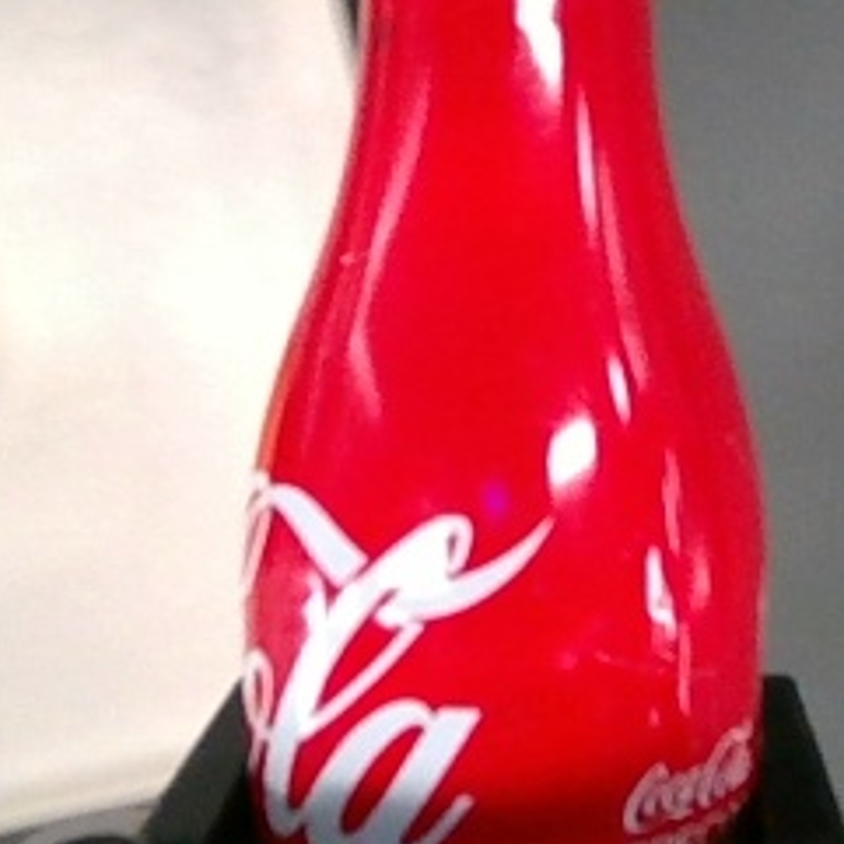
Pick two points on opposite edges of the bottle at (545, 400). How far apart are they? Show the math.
True span: about 4.2 cm
Edge pixels: (274, 400), (744, 400)
Apparent span = 744 - 274 = 470 px
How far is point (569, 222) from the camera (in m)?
0.113
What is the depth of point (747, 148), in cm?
35.1
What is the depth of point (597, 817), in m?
0.111
